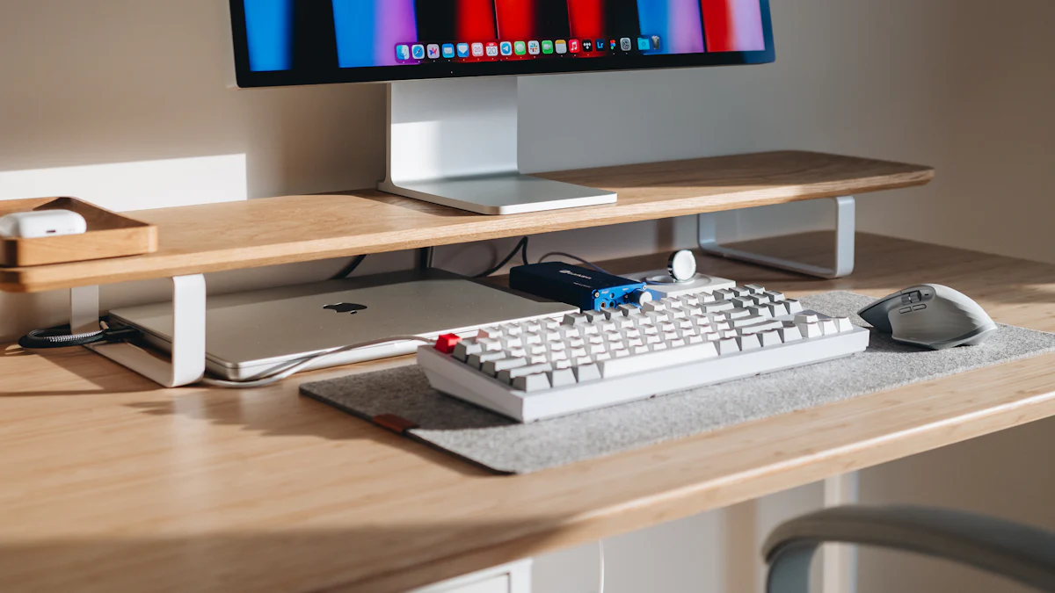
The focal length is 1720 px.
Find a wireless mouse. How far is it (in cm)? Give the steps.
Location: (930, 318)
Edge pixels: (858, 311), (996, 325)
Apparent span = sqrt((996 - 858)**2 + (325 - 311)**2) = 139 px
Actual span ~ 9.9 cm
Distance = focal length * actual span / apparent span = 1720 * 9.9 / 139 = 122.5 cm
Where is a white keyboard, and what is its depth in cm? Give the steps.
Location: (636, 351)
Edge pixels: (431, 379), (864, 329)
Apparent span = sqrt((864 - 431)**2 + (379 - 329)**2) = 436 px
Actual span ~ 28.9 cm
Distance = focal length * actual span / apparent span = 1720 * 28.9 / 436 = 114.0 cm
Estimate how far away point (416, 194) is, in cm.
133.1
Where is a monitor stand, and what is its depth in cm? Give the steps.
Location: (466, 148)
Edge pixels: (389, 109), (614, 202)
Apparent span = sqrt((614 - 389)**2 + (202 - 109)**2) = 243 px
Actual span ~ 19.2 cm
Distance = focal length * actual span / apparent span = 1720 * 19.2 / 243 = 135.9 cm
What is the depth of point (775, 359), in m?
1.166
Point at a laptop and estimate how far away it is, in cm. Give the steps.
Location: (338, 320)
Edge pixels: (112, 320), (571, 307)
Apparent span = sqrt((571 - 112)**2 + (320 - 307)**2) = 459 px
Actual span ~ 34.3 cm
Distance = focal length * actual span / apparent span = 1720 * 34.3 / 459 = 128.5 cm
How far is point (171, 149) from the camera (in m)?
1.337
